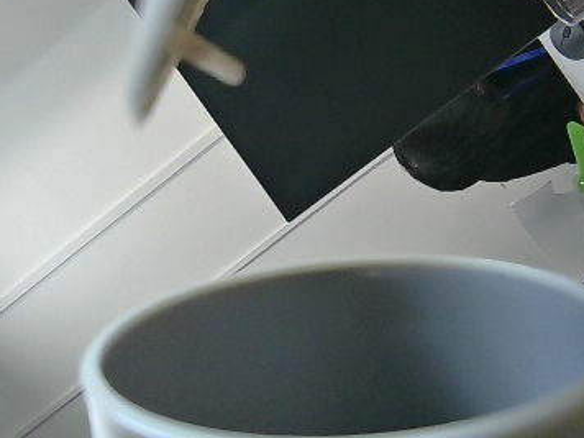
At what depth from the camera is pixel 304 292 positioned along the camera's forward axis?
0.152m

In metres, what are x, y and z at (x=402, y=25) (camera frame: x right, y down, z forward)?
(0.110, -0.193, 0.742)

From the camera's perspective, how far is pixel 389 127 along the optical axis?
76.1 centimetres

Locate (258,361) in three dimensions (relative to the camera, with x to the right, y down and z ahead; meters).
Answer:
(-0.006, 0.028, 0.149)

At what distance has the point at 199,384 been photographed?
142 millimetres

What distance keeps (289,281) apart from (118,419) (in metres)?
0.053

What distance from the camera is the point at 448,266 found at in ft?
0.493

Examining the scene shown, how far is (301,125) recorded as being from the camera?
76.1cm

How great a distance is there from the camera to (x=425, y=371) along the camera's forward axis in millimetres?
154

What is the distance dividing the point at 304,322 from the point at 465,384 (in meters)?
0.034

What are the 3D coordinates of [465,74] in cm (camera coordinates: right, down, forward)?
(17.4, -14.5, 75.0)

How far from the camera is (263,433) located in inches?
5.87

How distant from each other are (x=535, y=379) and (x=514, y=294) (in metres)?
0.016

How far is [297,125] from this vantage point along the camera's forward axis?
2.497 ft

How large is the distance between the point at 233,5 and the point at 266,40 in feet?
0.155

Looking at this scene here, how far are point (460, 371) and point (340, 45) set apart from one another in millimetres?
629

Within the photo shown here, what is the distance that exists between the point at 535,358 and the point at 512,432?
48mm

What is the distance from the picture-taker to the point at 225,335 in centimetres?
14.5
